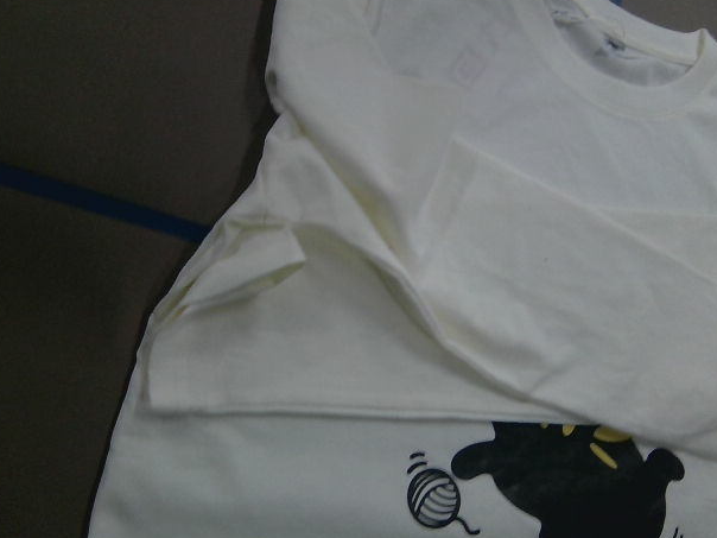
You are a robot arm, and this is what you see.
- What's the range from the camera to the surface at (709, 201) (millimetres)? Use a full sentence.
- From the lens, the surface at (709, 201) is about 400 millimetres away.
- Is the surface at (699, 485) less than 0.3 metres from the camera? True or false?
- false
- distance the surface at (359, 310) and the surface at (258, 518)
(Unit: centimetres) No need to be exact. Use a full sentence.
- The distance from the surface at (359, 310) to the surface at (258, 518) is 11 centimetres.
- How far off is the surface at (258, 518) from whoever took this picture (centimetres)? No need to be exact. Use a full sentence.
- The z-distance from the camera to the surface at (258, 518) is 26 centimetres.
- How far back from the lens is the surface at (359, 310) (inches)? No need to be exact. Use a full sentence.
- The surface at (359, 310) appears at a camera distance of 11 inches.
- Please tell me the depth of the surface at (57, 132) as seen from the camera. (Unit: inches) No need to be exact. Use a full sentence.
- From the viewpoint of this photo, the surface at (57, 132) is 10 inches away.
